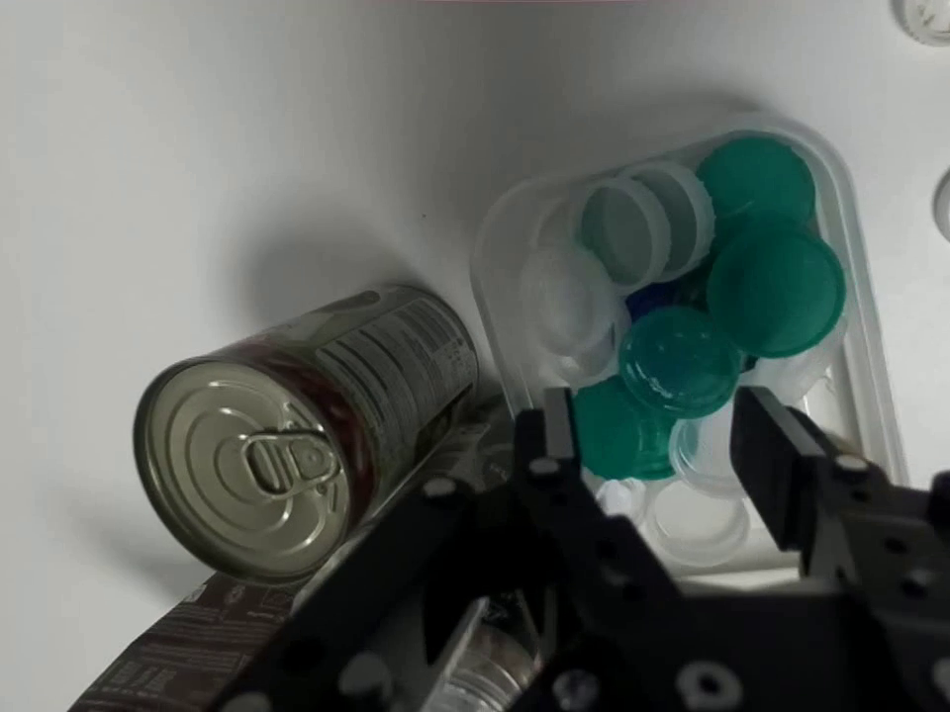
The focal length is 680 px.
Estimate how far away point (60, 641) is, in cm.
43.5
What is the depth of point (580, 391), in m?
0.264
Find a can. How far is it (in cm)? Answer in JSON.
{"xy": [289, 423], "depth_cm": 19.2}
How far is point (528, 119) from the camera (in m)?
0.252
